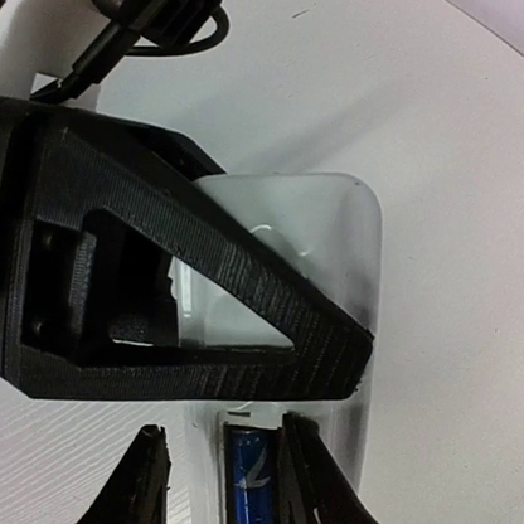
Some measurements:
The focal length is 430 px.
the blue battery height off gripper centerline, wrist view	down 0.006 metres
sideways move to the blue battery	right 0.007 metres
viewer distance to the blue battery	0.097 metres
